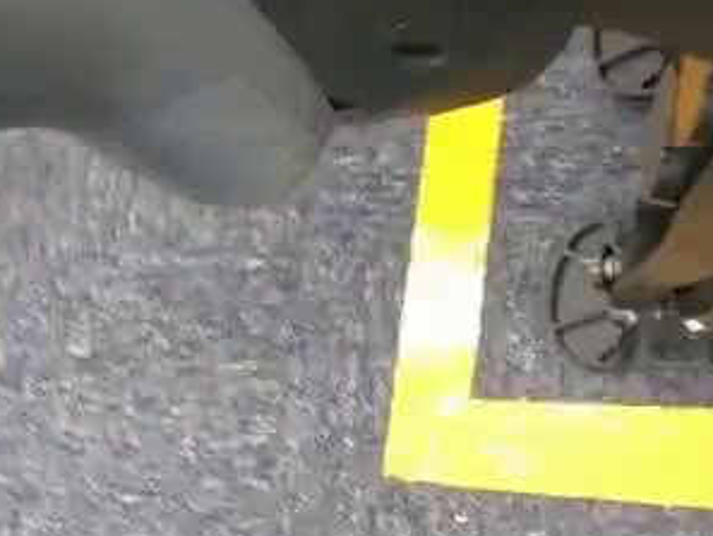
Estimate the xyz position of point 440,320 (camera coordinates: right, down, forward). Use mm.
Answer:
(60, 39, 746)

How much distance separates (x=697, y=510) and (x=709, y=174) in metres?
0.312

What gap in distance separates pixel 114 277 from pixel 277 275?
185 millimetres

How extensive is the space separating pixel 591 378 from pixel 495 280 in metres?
0.102

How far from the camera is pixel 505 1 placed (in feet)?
0.545

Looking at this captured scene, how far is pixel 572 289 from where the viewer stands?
27.24 inches

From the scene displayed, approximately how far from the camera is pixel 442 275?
0.755 m

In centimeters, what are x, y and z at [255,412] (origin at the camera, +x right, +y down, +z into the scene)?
(-8.0, 11.5, 81.3)

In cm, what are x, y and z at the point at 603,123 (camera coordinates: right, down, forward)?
(16.7, -9.6, 72.4)

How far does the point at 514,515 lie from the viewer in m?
0.673

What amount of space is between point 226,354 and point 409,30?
68.9 centimetres

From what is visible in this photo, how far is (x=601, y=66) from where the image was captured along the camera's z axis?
0.738 m

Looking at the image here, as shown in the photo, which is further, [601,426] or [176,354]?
[176,354]

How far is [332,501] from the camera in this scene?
75.2 centimetres

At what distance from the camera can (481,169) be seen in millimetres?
766

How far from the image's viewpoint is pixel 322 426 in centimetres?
77.5

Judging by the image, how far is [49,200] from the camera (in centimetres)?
101.4

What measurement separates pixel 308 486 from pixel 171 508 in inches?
5.36

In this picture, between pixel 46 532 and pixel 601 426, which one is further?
pixel 46 532

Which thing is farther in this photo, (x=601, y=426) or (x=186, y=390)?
(x=186, y=390)

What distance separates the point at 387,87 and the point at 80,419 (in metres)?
0.782
